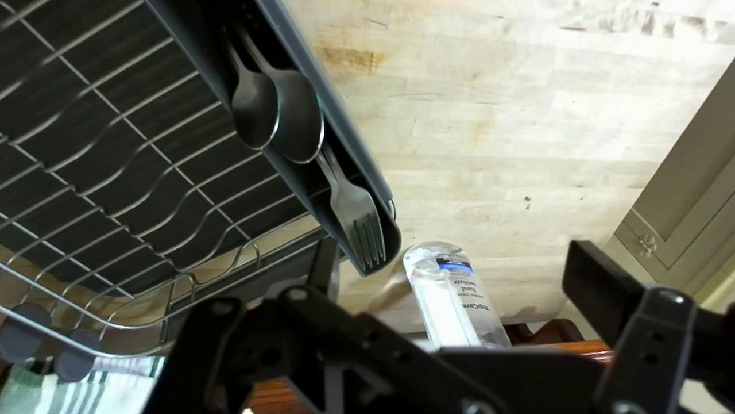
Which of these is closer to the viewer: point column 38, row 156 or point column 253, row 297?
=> point column 38, row 156
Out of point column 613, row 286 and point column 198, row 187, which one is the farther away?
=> point column 198, row 187
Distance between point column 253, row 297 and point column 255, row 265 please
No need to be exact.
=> 43 mm
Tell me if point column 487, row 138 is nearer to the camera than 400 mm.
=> nope
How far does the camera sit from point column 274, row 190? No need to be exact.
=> 442 mm
